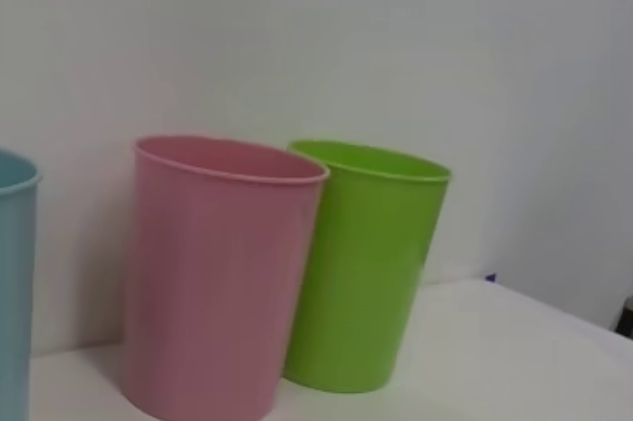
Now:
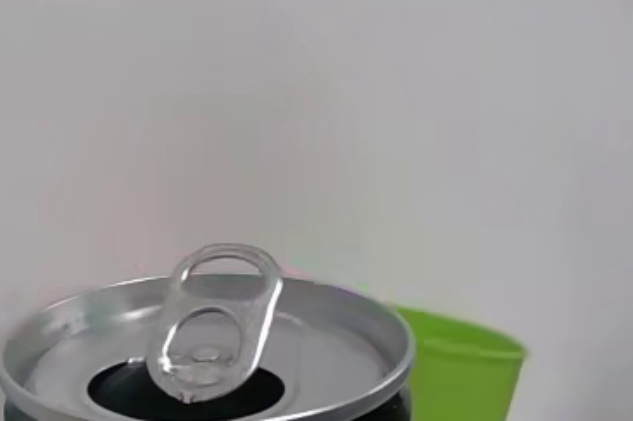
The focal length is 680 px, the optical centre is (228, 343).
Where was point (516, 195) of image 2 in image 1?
[455, 37]
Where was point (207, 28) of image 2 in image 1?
out of view
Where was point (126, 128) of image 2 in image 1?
[113, 1]
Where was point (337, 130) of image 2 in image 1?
out of view
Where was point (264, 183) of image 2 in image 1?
[232, 42]
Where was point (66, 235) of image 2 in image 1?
[71, 99]
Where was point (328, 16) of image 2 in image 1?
out of view
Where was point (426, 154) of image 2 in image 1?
[373, 4]
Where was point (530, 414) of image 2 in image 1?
[470, 235]
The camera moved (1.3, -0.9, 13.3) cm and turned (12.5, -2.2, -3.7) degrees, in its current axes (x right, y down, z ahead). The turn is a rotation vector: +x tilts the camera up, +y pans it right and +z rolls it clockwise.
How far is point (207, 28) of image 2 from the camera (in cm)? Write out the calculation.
In image 1: out of view, so can't triangulate
Depth by eye ≈ 48.3 cm
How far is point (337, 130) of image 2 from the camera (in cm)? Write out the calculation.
In image 1: out of view, so can't triangulate
Depth by eye ≈ 56.5 cm
